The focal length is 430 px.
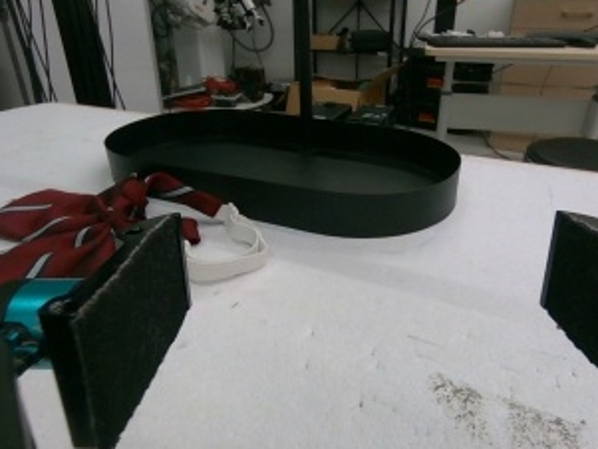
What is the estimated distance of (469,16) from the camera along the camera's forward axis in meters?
2.35

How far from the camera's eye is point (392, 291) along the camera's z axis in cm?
21.7

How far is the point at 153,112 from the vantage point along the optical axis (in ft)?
8.18

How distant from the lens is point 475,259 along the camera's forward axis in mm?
242

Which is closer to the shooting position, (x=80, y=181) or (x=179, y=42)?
(x=80, y=181)

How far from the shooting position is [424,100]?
2715 mm

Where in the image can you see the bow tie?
(56,237)

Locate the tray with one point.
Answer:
[297, 179]

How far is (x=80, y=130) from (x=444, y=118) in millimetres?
1596

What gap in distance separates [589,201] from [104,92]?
1.41 meters

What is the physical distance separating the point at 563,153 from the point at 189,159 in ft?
3.45

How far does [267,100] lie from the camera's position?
3.05 metres

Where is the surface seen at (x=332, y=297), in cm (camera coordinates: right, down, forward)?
(1.7, 3.6, 21.4)

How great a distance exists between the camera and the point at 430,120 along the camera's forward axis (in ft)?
9.04

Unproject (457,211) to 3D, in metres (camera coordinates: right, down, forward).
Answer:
(0.112, -0.009, 0.298)

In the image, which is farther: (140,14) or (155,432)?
(140,14)

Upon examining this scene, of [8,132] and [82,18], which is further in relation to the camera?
[82,18]

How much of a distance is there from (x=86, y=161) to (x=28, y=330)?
1.230 ft

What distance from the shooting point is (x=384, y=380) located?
165mm
